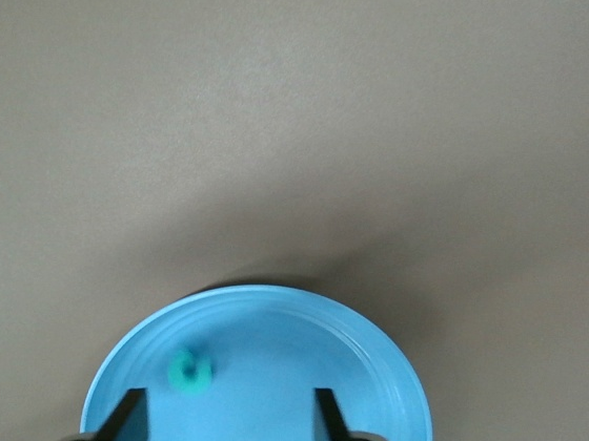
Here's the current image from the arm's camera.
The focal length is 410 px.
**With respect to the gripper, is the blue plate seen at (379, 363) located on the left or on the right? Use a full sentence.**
The side of the gripper that the blue plate seen at (379, 363) is on is the right.

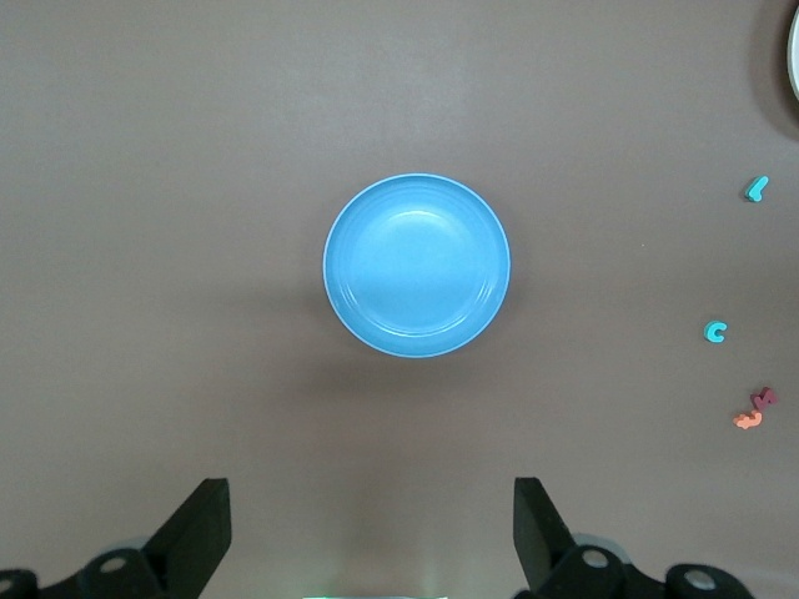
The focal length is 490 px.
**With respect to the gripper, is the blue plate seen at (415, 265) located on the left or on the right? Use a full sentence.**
The side of the gripper that the blue plate seen at (415, 265) is on is the right.

